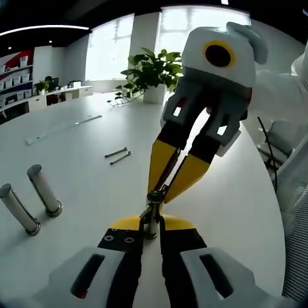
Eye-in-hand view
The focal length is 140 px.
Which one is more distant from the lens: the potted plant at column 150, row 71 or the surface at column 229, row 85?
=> potted plant at column 150, row 71
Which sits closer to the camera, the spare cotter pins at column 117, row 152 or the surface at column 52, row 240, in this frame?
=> surface at column 52, row 240
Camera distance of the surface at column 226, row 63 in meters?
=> 0.086
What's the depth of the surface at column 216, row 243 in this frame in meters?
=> 0.119
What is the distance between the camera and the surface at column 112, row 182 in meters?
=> 0.191
